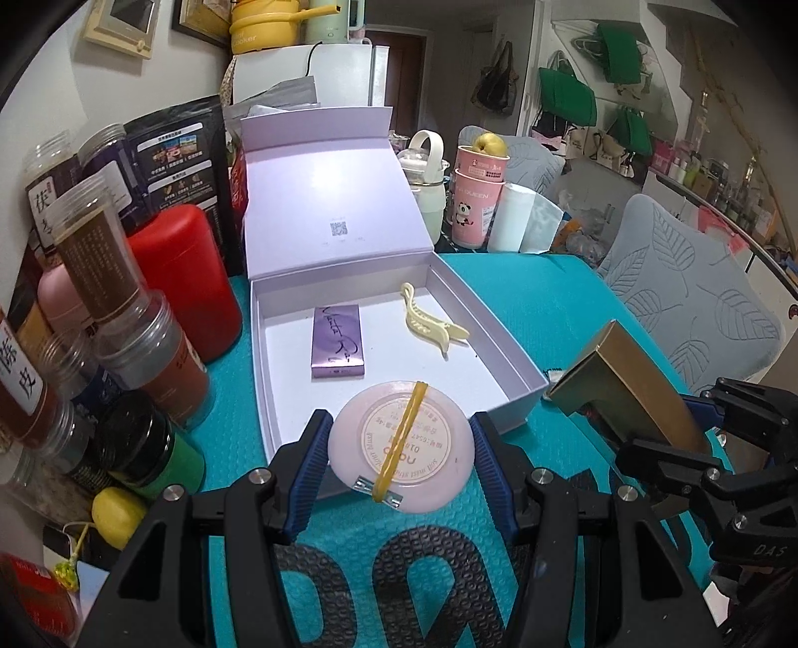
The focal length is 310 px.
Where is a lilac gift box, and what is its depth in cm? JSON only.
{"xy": [333, 224], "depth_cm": 34.2}
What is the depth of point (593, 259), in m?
1.630
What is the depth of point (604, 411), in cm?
10.6
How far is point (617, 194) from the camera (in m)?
1.581
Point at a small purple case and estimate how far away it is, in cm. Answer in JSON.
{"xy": [336, 354], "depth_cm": 28.9}
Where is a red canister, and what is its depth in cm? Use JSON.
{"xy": [175, 252], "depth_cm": 20.6}
